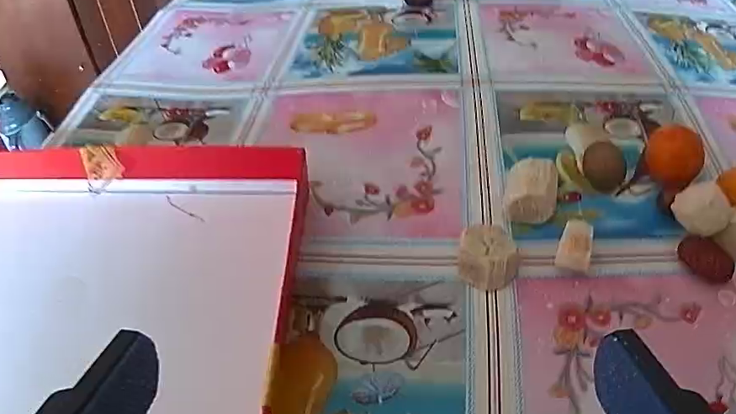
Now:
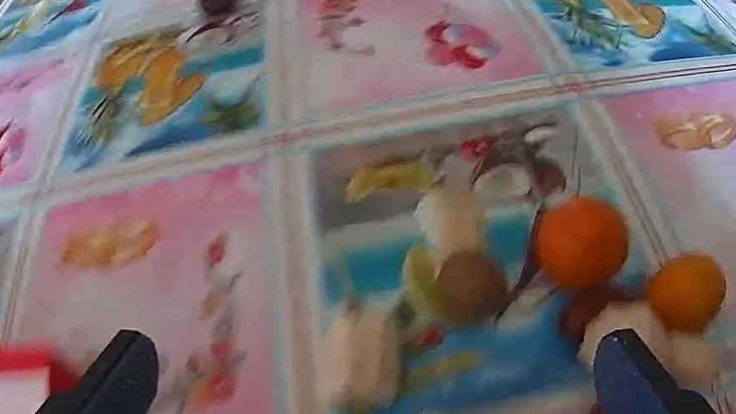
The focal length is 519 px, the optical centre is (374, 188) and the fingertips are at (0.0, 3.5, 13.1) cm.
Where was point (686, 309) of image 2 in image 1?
out of view
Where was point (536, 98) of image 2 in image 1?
[648, 88]
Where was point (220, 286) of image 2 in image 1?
[425, 153]
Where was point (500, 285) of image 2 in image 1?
[622, 167]
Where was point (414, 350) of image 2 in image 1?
[562, 201]
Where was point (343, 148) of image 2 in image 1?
[516, 92]
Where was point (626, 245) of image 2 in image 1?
[703, 163]
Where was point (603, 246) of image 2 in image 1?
[689, 155]
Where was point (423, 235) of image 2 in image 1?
[569, 145]
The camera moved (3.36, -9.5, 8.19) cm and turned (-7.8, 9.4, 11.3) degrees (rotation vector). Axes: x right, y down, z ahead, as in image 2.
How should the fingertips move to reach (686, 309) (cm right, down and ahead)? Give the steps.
In image 1: out of view, so can't triangulate
Depth ≈ 14.2 cm
Right of the camera ≈ 10.1 cm
Down from the camera ≈ 3.9 cm
Offset = (right, down, depth) − fingertips = (10.1, 3.9, 14.2) − (0.0, 3.5, 13.1) = (10.1, 0.4, 1.1) cm
Between the fingers? no
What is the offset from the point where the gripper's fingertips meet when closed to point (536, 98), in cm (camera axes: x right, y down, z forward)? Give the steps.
In image 1: (648, 88)
Lens distortion: too large to triangulate
Depth ≈ 23.4 cm
Right of the camera ≈ 7.6 cm
Down from the camera ≈ -4.3 cm
Offset = (right, down, depth) − fingertips = (7.6, -4.3, 23.4) − (0.0, 3.5, 13.1) = (7.6, -7.8, 10.3) cm
Between the fingers? no
